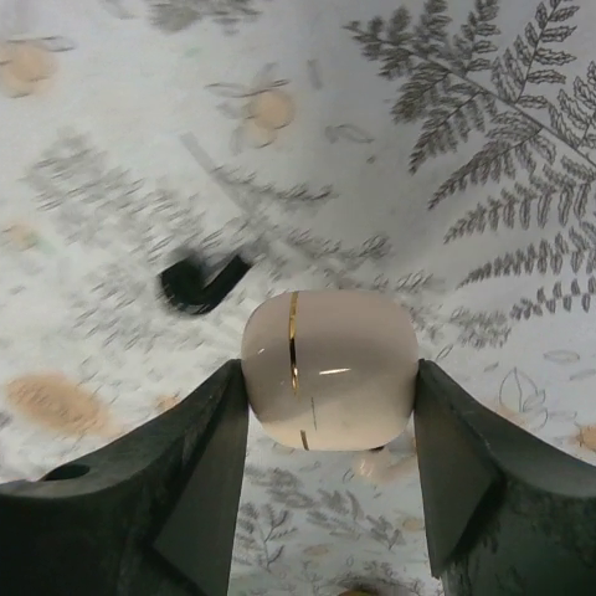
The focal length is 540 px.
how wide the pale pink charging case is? 0.041 m
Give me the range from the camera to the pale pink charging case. 0.125 m
